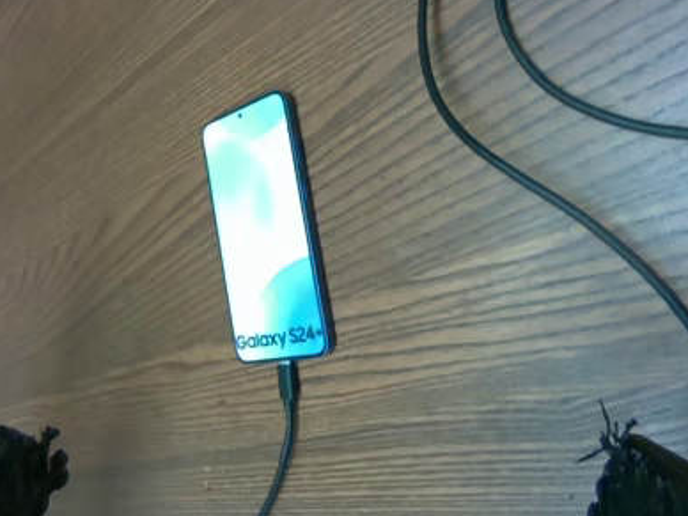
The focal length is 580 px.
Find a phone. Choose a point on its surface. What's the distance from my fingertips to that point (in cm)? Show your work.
Where the fingertips would meet: pixel (328, 462), depth ≈ 9.5 cm
Phone: pixel (254, 146), depth ≈ 35.6 cm
Ahead = object depth - fingertip depth = 35.6 - 9.5 = 26.1 cm
Right of the fingertips ≈ -4.6 cm
Down from the fingertips ≈ -9.9 cm
Distance = √(ahead² + right² + down²) = √(26.1² + (-4.6)² + (-9.9)²) = 28.3 cm
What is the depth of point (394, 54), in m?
0.307
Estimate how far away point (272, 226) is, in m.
0.349
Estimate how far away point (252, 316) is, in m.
0.362
